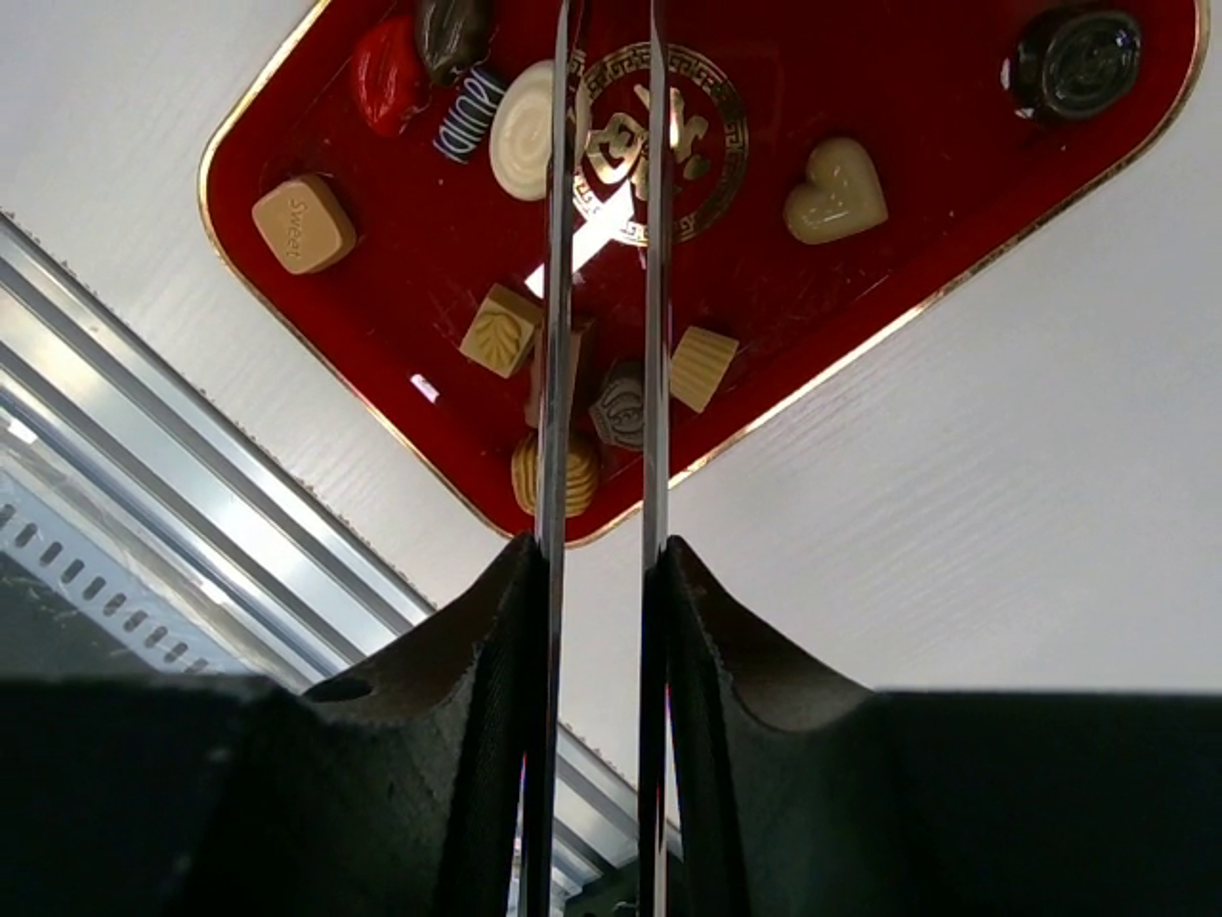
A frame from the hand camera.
Is the red tray seen at <902, 77> to the left or right of the chocolate seen at <468, 119> in the image?
a) right
b) left
Answer: a) right
The cream heart seen at <837, 205> is where the tan square seen at <302, 224> has to end up. Which way does it move, left or right?
a) right
b) left
Answer: a) right
Does the cream heart seen at <837, 205> come in narrower than 0.05m?
a) No
b) Yes
Answer: b) Yes
